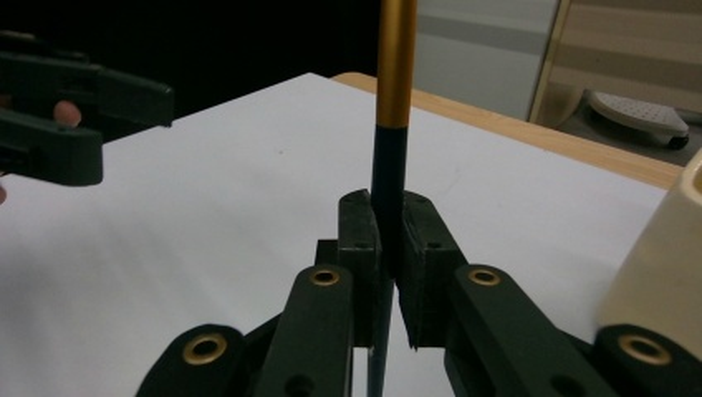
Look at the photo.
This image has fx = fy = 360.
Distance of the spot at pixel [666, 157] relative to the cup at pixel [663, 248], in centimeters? around 169.8 cm
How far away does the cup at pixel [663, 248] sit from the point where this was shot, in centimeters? around 16.4 cm
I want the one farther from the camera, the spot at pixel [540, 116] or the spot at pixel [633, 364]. the spot at pixel [540, 116]
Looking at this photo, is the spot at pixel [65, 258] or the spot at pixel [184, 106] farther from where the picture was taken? the spot at pixel [184, 106]
